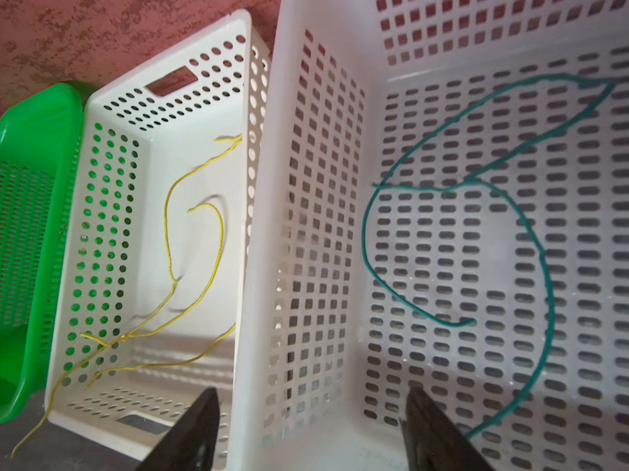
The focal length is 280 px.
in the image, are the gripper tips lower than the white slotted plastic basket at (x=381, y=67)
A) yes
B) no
A

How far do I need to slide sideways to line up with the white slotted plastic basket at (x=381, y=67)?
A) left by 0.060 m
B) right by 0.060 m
B

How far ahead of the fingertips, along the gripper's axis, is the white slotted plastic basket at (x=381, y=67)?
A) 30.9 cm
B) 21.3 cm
B

